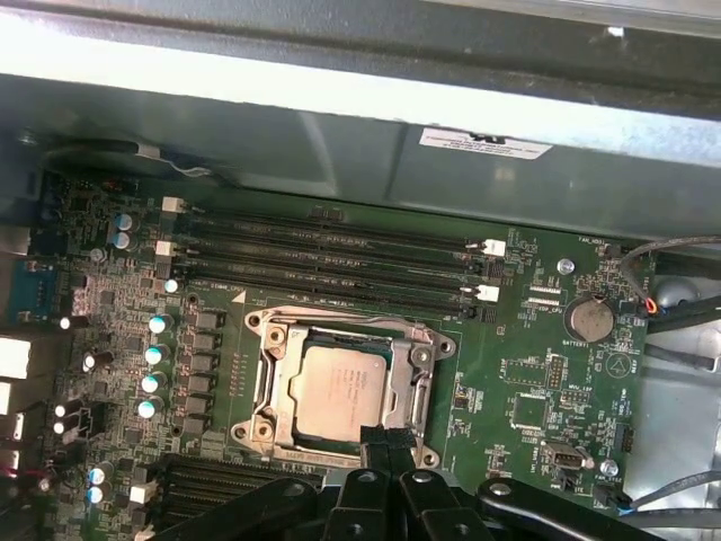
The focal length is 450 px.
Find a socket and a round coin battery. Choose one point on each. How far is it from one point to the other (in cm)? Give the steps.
Socket: pixel (269, 372), depth ≈ 21.8 cm
Round coin battery: pixel (588, 320), depth ≈ 21.4 cm
Offset across the image ≈ 15.7 cm
Depth offset = 21.8 - 21.4 = 0.4 cm
Total distance = √(offset across the image² + depth offset²) = √(15.7² + 0.4²) = 15.7 cm
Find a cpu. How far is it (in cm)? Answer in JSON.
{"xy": [341, 389], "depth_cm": 21.5}
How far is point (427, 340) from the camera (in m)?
0.219
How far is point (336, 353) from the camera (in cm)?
21.4
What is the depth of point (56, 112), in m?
0.142
